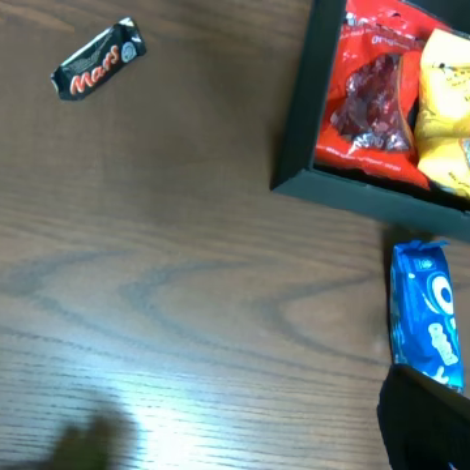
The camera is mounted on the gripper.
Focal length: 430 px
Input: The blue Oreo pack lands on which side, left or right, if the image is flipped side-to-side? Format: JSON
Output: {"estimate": "left"}
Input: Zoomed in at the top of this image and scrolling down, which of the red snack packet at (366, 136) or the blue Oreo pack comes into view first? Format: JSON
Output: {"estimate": "the red snack packet"}
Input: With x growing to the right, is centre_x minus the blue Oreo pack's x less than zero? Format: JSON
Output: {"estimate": "yes"}
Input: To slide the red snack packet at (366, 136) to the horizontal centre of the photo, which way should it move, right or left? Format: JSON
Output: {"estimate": "left"}
